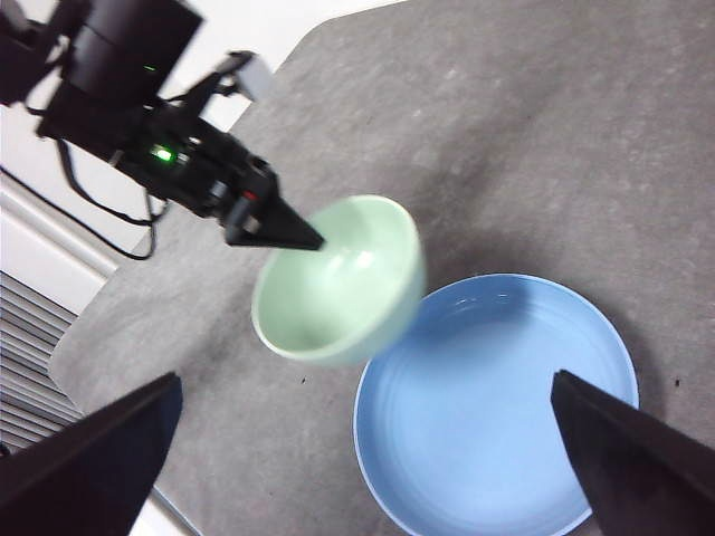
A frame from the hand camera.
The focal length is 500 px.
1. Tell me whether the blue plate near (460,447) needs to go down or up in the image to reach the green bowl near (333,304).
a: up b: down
a
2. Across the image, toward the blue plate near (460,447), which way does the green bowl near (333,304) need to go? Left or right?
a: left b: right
b
